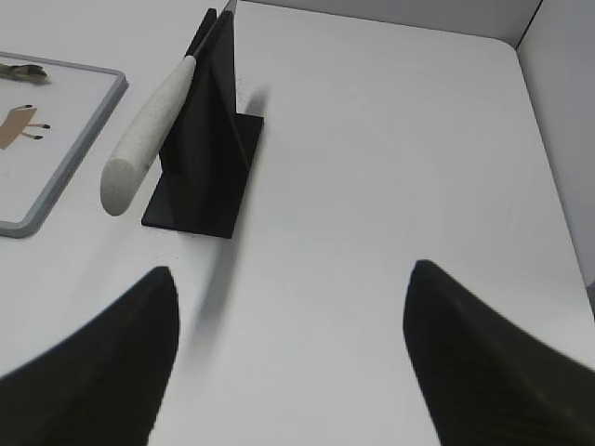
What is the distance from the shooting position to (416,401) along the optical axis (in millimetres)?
320

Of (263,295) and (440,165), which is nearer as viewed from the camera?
(263,295)

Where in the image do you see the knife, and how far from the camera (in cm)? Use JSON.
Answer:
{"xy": [149, 129], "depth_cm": 25.8}

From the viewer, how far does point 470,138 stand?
0.499 m

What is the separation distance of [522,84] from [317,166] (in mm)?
309

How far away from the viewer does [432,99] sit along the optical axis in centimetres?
53.6

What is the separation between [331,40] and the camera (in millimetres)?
597

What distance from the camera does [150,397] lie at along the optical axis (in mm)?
98

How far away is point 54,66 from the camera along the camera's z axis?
50.2 centimetres

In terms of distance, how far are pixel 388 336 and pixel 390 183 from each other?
0.158 metres

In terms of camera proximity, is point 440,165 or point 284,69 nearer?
point 440,165

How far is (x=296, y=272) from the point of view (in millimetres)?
375

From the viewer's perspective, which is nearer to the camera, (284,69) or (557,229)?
(557,229)

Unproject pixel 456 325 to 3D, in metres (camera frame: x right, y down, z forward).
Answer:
(0.031, 0.024, 0.091)

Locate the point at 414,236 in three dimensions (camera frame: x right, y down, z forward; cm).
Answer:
(10.3, 2.8, 40.9)

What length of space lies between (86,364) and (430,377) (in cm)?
7.1

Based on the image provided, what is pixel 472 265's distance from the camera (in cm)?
39.6
